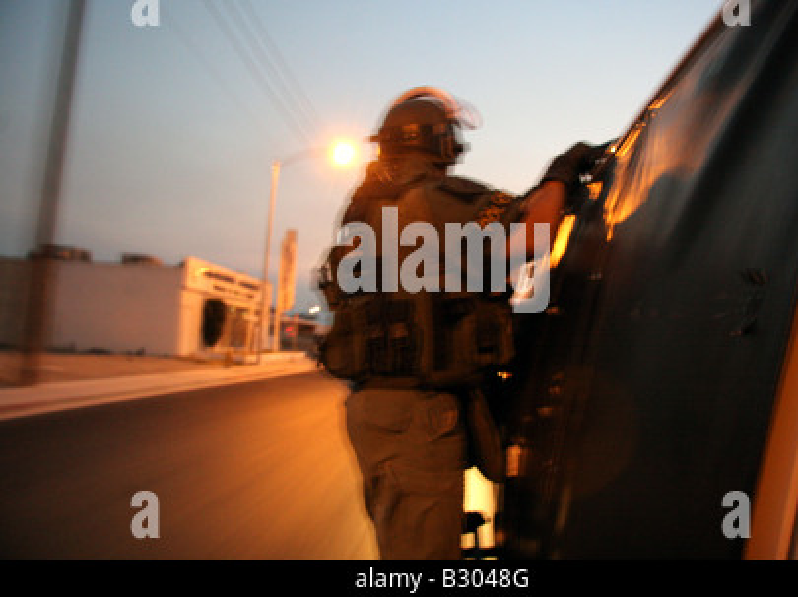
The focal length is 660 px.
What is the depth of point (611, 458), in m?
1.411
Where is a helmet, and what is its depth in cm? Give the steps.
Location: (424, 127)
Endpoints: (371, 138), (475, 123)
Apparent size = sqrt((475 - 371)^2 + (138 - 123)^2) = 105 px
Real size ≈ 33.5 cm
Distance = focal length * real size / apparent size = 660 * 33.5 / 105 = 210.6 cm
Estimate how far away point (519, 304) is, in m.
1.905
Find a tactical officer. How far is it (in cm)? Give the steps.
Location: (424, 324)
Endpoints: (397, 556), (448, 95)
Apparent size = sqrt((448 - 397)^2 + (556 - 95)^2) = 464 px
Real size ≈ 129.8 cm
Distance = focal length * real size / apparent size = 660 * 129.8 / 464 = 184.6 cm
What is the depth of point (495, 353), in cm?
180.0
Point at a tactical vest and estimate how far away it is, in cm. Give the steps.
Location: (420, 314)
Endpoints: (399, 387), (442, 176)
Apparent size = sqrt((442 - 399)^2 + (387 - 176)^2) = 215 px
Real size ≈ 60.5 cm
Distance = focal length * real size / apparent size = 660 * 60.5 / 215 = 185.7 cm
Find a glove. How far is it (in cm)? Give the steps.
Location: (574, 164)
Endpoints: (540, 182), (605, 146)
Apparent size = sqrt((605 - 540)^2 + (182 - 146)^2) = 74 px
Real size ≈ 20.2 cm
Distance = focal length * real size / apparent size = 660 * 20.2 / 74 = 180.2 cm
